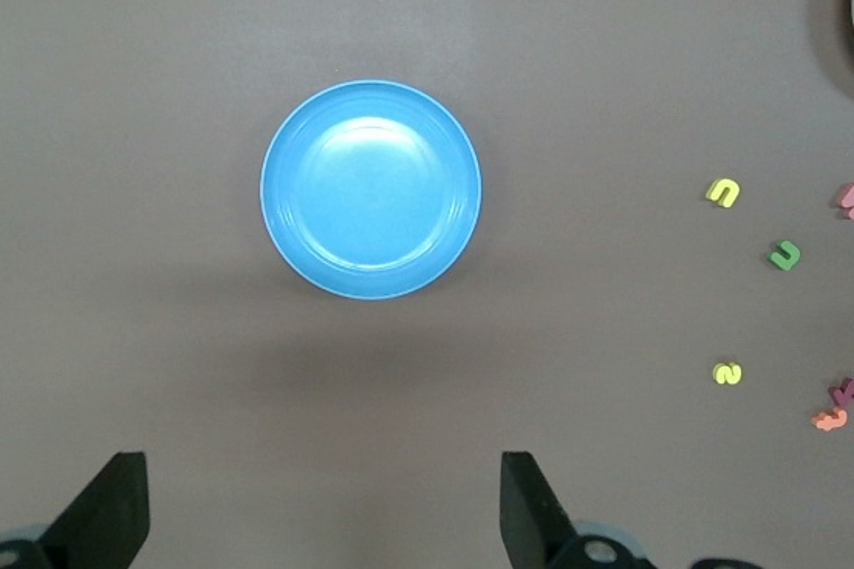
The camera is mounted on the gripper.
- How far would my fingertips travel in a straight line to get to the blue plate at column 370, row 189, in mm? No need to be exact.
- 406 mm.
